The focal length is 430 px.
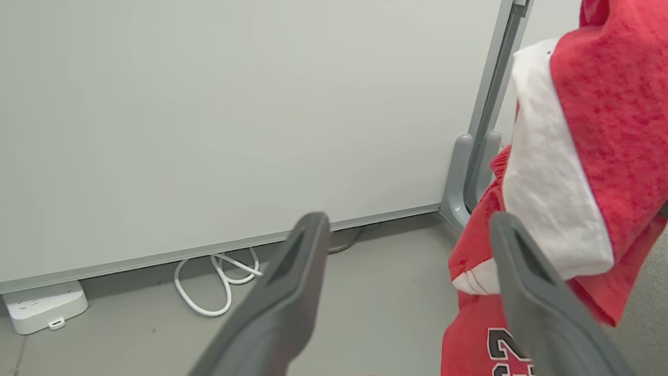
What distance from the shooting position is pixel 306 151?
28.08 inches

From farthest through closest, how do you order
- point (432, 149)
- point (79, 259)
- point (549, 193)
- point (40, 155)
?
point (432, 149)
point (79, 259)
point (40, 155)
point (549, 193)

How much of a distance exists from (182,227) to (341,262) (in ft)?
0.941

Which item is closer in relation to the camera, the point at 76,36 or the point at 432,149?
the point at 76,36

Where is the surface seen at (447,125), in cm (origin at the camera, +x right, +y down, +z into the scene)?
(21.2, -11.9, 78.7)

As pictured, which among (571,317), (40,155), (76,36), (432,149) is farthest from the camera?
(432,149)

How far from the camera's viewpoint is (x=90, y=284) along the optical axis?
0.776m

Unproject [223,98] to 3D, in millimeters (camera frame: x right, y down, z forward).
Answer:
(-146, -122, 626)

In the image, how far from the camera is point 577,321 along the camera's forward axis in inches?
2.41

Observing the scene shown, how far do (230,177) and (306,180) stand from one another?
119 mm

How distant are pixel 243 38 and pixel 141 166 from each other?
222 millimetres

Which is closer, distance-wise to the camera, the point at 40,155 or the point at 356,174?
the point at 40,155

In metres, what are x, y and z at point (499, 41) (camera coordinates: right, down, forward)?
(0.292, -0.263, 0.729)

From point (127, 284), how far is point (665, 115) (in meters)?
0.808

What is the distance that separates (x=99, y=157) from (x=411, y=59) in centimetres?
45.9

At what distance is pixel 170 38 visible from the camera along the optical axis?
22.29 inches

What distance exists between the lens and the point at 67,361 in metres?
0.649

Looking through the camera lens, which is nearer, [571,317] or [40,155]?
[571,317]

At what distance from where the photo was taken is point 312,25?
60.9 centimetres

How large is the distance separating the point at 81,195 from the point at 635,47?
66.5 cm

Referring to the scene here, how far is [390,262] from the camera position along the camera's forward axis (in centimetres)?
84.7

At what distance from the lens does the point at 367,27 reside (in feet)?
2.086

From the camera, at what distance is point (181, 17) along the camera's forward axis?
55.7 centimetres
